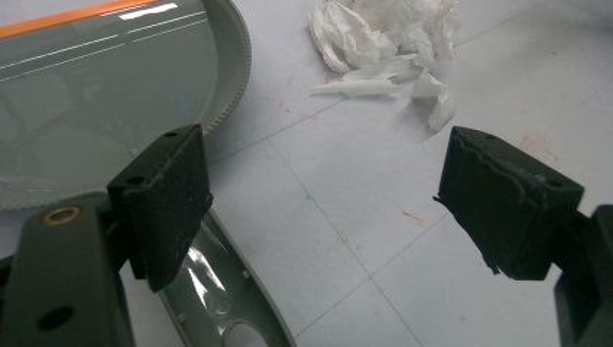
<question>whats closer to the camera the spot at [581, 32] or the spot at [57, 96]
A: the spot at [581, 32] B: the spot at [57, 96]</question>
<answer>B</answer>
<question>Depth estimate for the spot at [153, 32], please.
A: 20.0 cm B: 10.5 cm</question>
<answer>A</answer>
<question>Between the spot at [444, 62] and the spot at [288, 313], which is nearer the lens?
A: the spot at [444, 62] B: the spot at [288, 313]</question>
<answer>B</answer>
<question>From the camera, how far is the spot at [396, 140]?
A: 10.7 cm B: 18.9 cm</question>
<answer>B</answer>
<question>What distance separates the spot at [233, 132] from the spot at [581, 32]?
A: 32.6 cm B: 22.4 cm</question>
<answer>A</answer>
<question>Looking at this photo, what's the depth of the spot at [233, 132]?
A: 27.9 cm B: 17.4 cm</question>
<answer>B</answer>
